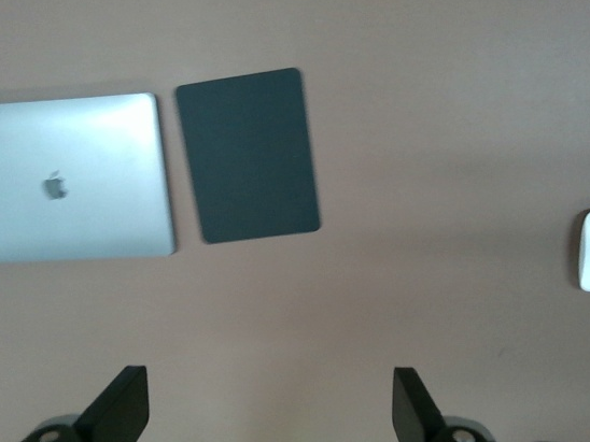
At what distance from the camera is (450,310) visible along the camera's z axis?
57.4 cm

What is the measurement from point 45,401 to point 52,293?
187 mm

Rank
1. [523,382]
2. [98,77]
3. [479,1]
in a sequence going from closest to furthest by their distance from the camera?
[479,1], [98,77], [523,382]

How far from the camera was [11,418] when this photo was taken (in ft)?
2.139

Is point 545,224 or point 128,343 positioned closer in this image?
point 545,224

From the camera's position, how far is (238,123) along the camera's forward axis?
532 mm

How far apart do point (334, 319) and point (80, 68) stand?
1.545 ft

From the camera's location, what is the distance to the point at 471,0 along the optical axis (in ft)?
1.609

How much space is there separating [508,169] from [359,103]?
20.8 cm

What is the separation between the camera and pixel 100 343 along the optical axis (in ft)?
2.016

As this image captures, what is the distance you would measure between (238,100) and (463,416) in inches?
21.77

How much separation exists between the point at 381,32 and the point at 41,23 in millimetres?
420

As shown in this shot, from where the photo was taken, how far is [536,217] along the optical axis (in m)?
0.540

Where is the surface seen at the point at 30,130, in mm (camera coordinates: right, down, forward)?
(-344, -118, 543)

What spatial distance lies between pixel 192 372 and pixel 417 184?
1.385 feet

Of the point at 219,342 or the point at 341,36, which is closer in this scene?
the point at 341,36

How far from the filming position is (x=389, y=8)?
19.55 inches

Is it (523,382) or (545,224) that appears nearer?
(545,224)

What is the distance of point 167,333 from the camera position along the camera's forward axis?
60.5cm

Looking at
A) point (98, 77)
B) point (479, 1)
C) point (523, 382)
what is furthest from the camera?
point (523, 382)

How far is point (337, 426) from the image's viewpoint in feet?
2.045

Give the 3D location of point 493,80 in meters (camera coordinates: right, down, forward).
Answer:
(0.241, -0.171, 0.507)

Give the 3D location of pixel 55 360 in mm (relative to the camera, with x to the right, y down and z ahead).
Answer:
(-364, 213, 625)
